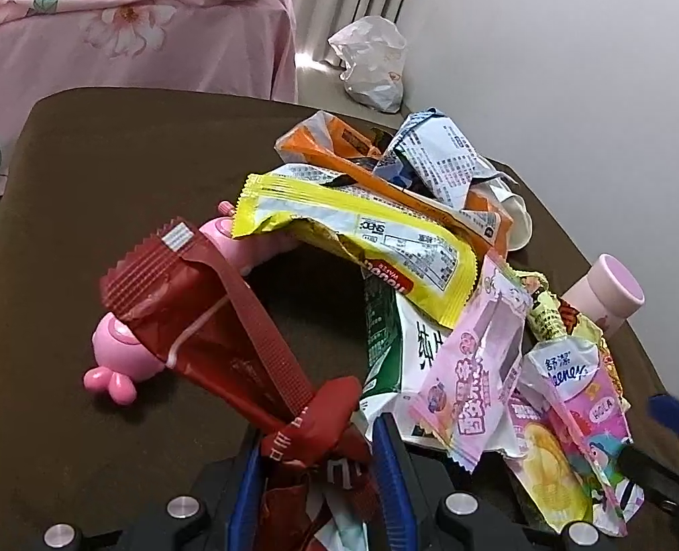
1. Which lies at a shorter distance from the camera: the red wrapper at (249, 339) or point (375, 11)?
red wrapper at (249, 339)
